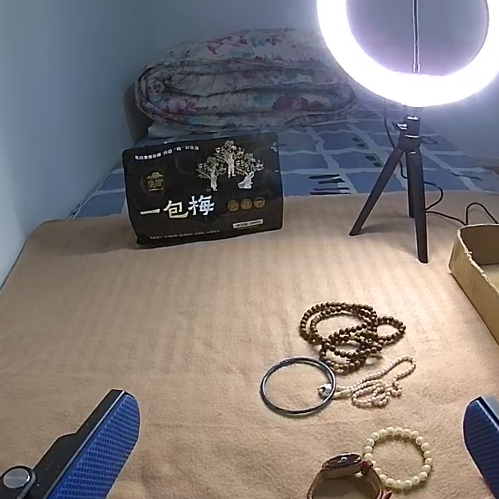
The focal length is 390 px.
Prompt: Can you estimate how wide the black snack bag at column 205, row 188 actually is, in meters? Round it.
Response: Looks like 0.15 meters.

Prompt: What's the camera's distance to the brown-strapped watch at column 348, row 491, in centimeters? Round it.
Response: It's 28 centimeters away.

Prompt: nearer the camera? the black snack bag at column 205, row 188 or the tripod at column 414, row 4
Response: The tripod is closest.

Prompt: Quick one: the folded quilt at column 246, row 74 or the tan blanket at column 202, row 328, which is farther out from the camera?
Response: The more distant is the folded quilt.

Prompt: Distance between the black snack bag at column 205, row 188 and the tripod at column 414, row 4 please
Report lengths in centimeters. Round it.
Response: 39 centimeters or so.

